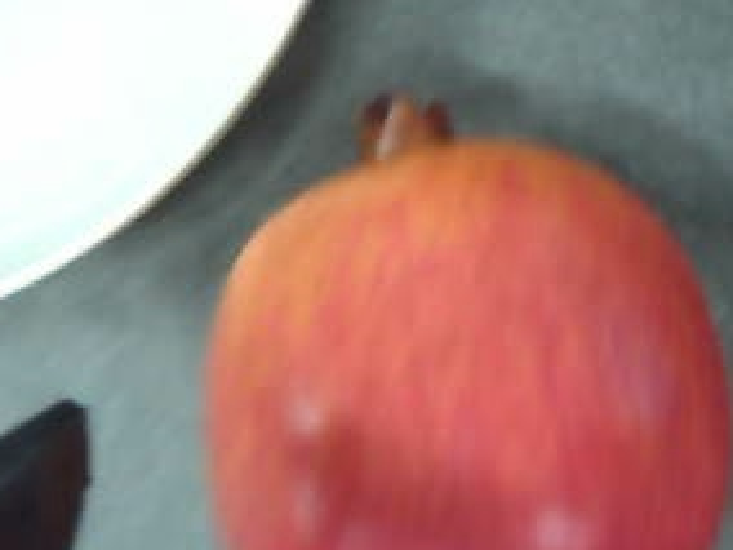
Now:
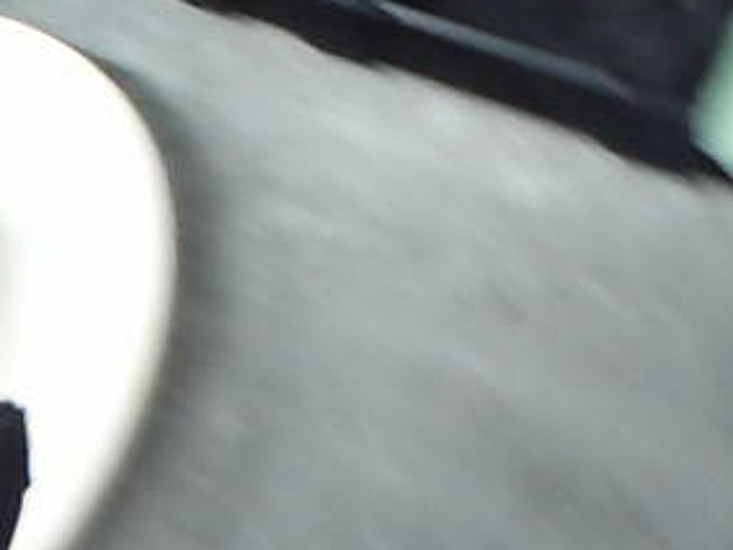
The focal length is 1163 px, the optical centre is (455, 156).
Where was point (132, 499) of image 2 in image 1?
[333, 6]
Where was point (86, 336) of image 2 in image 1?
out of view
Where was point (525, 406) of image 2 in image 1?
out of view
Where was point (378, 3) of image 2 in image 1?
out of view
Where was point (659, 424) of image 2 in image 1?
out of view
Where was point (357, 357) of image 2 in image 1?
out of view
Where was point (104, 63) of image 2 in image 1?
out of view
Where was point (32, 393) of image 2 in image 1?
out of view
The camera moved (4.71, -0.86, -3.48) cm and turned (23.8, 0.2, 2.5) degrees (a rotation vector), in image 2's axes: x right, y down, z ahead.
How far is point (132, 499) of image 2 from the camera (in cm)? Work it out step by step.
Same point in image 1: (333, 6)
Lens distortion: small
Without the rotation = (333, 6) rotated by (-23.8, -0.2, -2.5) degrees = (329, 505)
Parallax in x = 329 - 132 = 197 px
Pixels from centre = 329 - 455 = -126 px
Depth = (focal length × move right - pixels from centre × move ahead) / parallax = (1163 × 4.71 - (-126) × (-3.48)) / 197 = (5477.73 - 438.48) / 197 = 5039.25 / 197 = 25.6 cm
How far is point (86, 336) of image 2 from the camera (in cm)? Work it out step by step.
Same point in image 1: out of view, so can't triangulate
Depth by eye ≈ 27.6 cm
